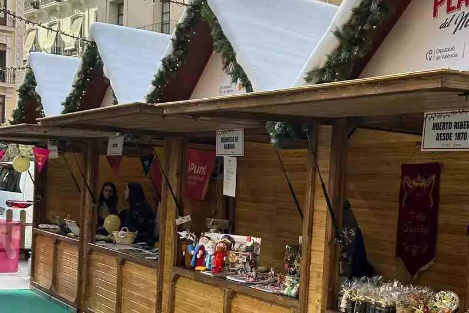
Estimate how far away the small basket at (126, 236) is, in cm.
925.8
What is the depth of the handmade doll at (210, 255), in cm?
701.6
